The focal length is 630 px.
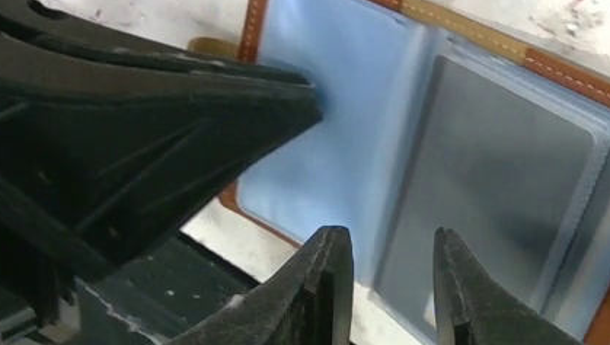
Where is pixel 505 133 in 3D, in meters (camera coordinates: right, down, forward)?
(0.054, -0.011, 0.163)

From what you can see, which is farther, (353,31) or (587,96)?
(353,31)

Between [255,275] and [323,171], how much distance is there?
0.07 metres

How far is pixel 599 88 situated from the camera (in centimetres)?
15.2

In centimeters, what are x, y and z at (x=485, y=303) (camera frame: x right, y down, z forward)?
(2.7, 2.0, 9.2)

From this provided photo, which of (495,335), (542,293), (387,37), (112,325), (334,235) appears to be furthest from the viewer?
(112,325)

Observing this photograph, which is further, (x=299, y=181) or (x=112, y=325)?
(x=112, y=325)

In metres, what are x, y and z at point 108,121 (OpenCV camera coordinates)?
(-0.050, -0.013, 0.176)

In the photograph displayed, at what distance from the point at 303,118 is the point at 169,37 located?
0.272ft

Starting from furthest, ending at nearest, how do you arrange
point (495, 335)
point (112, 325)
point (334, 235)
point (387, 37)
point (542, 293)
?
point (112, 325) > point (387, 37) > point (542, 293) > point (334, 235) > point (495, 335)

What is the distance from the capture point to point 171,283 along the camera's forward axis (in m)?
0.31

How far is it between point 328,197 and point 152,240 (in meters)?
0.06

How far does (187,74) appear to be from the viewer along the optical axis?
0.610 ft

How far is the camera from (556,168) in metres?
0.15

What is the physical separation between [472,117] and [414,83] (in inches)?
0.91

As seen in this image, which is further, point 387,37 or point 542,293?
point 387,37

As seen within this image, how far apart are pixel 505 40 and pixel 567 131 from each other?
0.107 feet

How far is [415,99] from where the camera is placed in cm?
18.5

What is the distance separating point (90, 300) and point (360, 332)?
0.17 meters

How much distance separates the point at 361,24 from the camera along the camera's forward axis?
19.1cm

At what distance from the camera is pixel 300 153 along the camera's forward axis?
0.22 m

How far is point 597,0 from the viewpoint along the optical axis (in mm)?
152

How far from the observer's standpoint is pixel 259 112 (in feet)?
0.64
